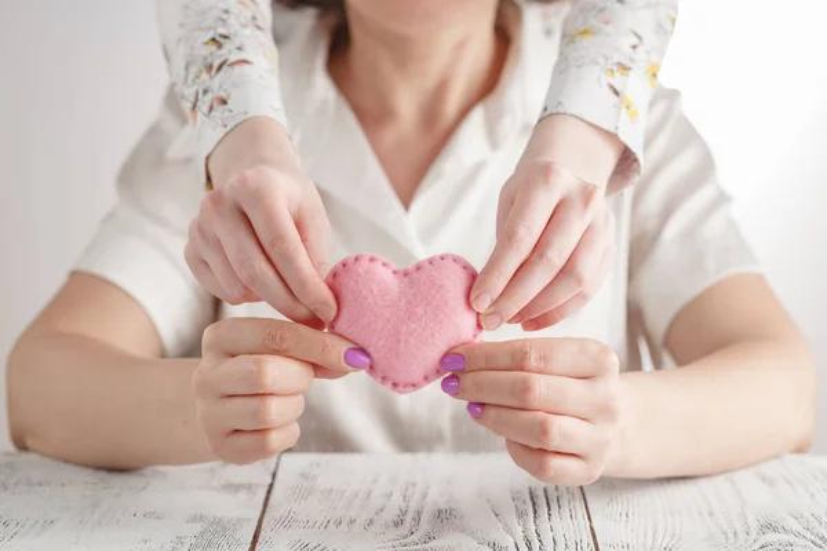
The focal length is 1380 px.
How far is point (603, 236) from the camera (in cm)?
68.8
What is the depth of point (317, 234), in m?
0.690
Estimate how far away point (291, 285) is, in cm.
66.8
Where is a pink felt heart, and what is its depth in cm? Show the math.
Position in the image: (404, 314)
Endpoints: (327, 283), (480, 332)
Apparent span = sqrt((480 - 327)^2 + (332 - 283)^2) = 161 px
True span ≈ 8.0 cm
Distance = focal length * true span / apparent span = 1380 * 8.0 / 161 = 68.6 cm
